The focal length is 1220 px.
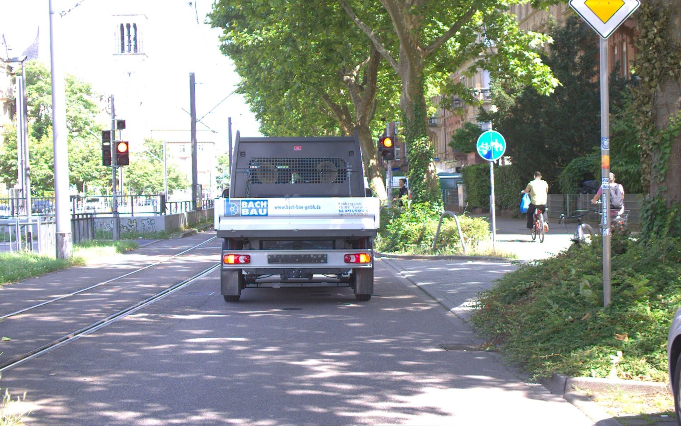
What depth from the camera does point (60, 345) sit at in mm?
11970

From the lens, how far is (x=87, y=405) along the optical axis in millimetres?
8486

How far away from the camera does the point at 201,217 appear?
170 ft

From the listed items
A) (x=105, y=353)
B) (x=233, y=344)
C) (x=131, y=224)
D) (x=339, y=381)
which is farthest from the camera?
(x=131, y=224)

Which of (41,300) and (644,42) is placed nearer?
(644,42)

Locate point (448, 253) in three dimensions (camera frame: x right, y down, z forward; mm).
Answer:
(2305, 924, 25464)

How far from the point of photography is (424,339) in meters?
12.3

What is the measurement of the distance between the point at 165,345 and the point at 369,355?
86.2 inches

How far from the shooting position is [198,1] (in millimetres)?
25740

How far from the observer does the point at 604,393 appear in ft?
28.0

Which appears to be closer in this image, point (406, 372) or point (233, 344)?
point (406, 372)

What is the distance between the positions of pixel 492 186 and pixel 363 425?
173 feet

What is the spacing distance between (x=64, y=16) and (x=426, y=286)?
10880mm

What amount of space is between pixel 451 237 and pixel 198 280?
7.91 m

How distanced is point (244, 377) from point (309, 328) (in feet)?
11.6

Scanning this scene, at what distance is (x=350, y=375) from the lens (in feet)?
32.3

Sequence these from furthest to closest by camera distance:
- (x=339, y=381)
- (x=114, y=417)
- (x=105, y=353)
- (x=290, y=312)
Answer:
1. (x=290, y=312)
2. (x=105, y=353)
3. (x=339, y=381)
4. (x=114, y=417)

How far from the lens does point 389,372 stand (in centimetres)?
1003

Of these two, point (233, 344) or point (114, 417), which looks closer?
point (114, 417)

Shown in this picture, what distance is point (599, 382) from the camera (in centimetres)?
874

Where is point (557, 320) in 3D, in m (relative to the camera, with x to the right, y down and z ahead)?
(1.78, 0.90, 9.88)

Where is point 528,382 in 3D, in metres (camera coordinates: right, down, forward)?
(1.48, 1.34, 9.44)

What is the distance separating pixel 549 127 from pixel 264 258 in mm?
32629
